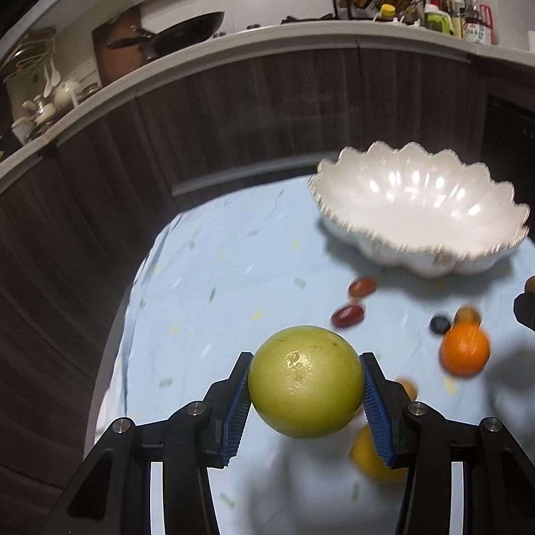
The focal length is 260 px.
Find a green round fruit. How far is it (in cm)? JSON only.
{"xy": [305, 378], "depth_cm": 8.5}
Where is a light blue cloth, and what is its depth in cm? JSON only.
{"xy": [246, 266], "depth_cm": 31.2}
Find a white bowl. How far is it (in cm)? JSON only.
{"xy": [434, 216], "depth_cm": 33.5}
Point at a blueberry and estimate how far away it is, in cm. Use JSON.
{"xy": [441, 324], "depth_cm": 22.0}
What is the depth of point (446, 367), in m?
0.193
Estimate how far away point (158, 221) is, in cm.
75.4
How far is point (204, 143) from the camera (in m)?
0.602
